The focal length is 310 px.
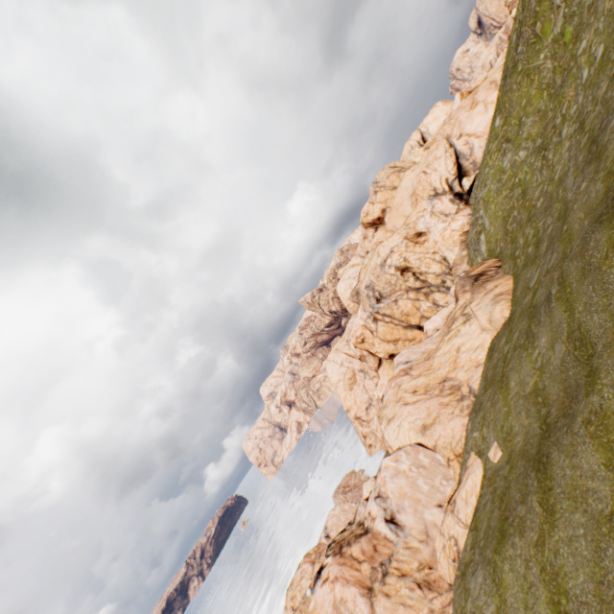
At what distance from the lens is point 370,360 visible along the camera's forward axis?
58781 mm

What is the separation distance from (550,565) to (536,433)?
15.0ft

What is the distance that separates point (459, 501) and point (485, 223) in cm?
2773

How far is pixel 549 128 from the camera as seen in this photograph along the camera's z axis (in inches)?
976

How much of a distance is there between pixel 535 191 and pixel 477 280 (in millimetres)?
8375

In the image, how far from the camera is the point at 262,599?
7400cm

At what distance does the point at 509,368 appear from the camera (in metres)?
16.7

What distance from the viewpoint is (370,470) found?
208 feet

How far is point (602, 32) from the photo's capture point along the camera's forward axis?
19.5 m

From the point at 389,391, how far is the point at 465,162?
36.1m

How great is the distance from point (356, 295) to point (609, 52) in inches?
2034

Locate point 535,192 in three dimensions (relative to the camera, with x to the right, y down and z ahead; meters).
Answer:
(18.73, -9.38, 25.12)

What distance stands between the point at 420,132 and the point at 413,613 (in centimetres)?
8465

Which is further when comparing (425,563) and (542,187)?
(542,187)

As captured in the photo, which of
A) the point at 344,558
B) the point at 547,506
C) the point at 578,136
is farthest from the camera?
the point at 578,136

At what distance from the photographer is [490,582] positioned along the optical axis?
37.1 ft

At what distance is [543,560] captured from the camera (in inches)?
358

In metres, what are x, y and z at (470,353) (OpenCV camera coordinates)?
(13.50, 3.84, 25.34)

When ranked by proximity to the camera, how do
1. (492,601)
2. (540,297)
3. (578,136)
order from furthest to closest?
(578,136), (540,297), (492,601)

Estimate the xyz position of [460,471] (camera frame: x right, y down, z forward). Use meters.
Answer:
(9.83, 10.57, 19.72)

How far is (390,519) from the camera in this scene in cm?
1859

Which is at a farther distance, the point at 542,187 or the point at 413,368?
the point at 413,368

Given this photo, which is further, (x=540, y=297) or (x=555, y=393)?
(x=540, y=297)
